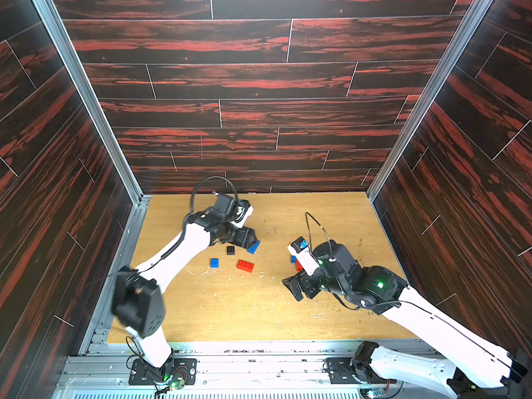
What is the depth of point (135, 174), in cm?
116.0
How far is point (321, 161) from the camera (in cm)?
108.2
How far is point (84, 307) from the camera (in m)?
0.86
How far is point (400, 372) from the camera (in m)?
0.56
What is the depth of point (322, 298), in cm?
90.6
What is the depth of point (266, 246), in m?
1.04
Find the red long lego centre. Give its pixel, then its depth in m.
(242, 265), 0.967 m
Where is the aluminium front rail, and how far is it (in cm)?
(227, 370), 76.6 cm
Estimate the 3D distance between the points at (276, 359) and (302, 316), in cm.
16.8
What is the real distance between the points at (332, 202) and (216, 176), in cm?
58.6
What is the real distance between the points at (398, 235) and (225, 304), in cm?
78.8
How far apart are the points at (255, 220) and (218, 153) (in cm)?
34.2
